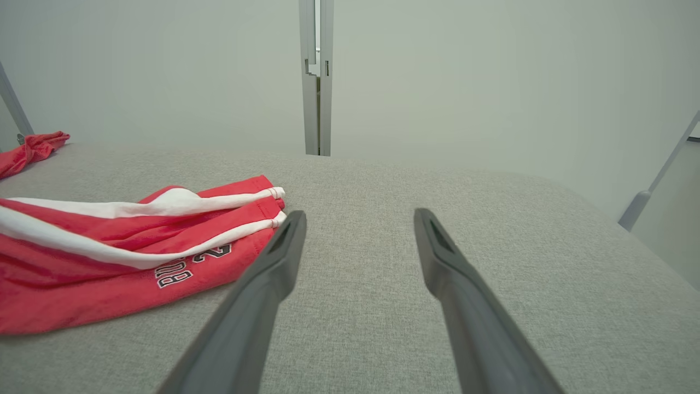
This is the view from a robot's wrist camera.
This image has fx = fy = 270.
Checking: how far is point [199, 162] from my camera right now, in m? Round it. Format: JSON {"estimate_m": 0.43}
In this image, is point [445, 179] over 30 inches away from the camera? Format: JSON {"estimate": false}
